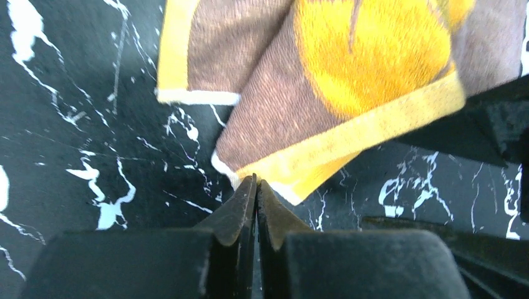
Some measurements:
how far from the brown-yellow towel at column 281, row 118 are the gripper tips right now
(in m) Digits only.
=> 0.041
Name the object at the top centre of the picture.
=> It is a brown and yellow cloth, like a towel.
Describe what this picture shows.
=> A brown and yellow cloth lies bunched up on a black surface with white marble-like veins, with dark gripper parts in view at the bottom and right.
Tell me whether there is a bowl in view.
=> No, there isn't.
